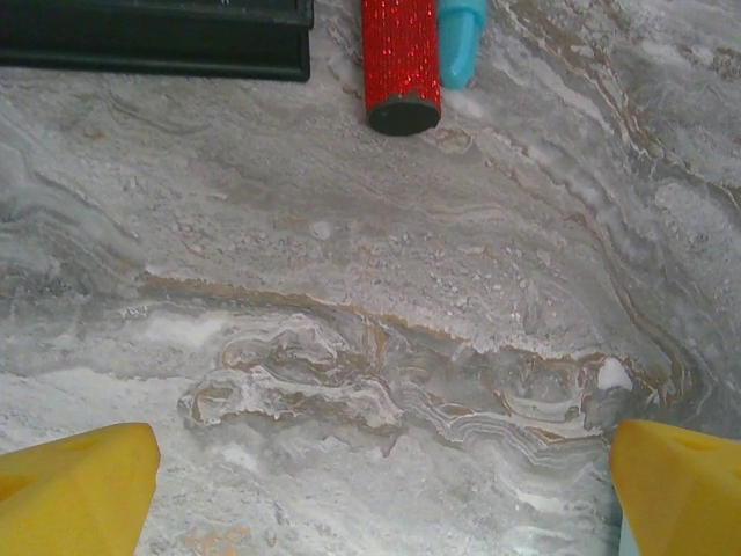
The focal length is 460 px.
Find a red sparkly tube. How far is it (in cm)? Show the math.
Location: (400, 28)
Endpoints: (364, 68), (438, 65)
Apparent size = √((438 - 364)² + (68 - 65)²) = 74 px
True size ≈ 3.8 cm
Depth = focal length × true size / apparent size = 460 × 3.8 / 74 = 23.6 cm
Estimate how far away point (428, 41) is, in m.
0.232
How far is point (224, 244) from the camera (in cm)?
22.5
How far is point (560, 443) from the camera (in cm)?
23.9
